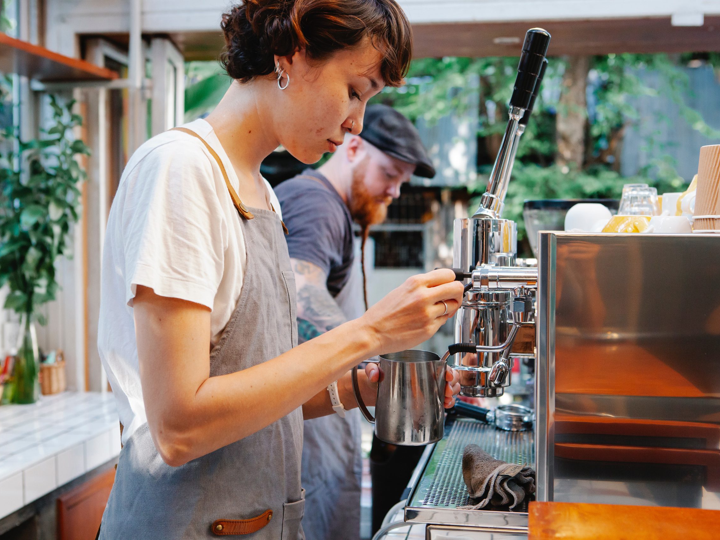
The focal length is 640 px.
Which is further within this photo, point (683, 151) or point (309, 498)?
point (683, 151)

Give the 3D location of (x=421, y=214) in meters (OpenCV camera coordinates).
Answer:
(0.63, -0.56, 6.58)

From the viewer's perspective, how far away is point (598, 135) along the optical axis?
230 inches

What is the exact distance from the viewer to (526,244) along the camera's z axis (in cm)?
591

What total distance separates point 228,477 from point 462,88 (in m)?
5.43

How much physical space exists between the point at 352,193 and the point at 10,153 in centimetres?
113

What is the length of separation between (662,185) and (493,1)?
4.23 metres

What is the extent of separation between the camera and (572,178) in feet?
18.1

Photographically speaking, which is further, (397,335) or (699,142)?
(699,142)

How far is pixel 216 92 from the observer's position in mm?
2884

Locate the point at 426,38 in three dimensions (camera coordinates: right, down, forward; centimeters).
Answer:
(23, -80, 223)

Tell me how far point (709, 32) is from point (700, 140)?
164 inches

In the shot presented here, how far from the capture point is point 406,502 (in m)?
0.88

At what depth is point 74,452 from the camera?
1.76 metres

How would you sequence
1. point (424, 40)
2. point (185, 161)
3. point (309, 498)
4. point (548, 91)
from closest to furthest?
point (185, 161)
point (309, 498)
point (424, 40)
point (548, 91)

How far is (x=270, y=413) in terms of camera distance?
29.1 inches

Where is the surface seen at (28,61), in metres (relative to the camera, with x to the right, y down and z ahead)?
(-1.03, -0.65, 1.99)

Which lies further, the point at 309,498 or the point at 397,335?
the point at 309,498

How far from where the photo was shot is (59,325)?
2.33 metres

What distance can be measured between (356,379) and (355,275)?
984mm

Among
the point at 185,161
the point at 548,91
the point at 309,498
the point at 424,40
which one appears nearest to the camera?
the point at 185,161

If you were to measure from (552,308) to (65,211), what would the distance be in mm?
1818

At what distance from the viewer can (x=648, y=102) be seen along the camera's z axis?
5904mm
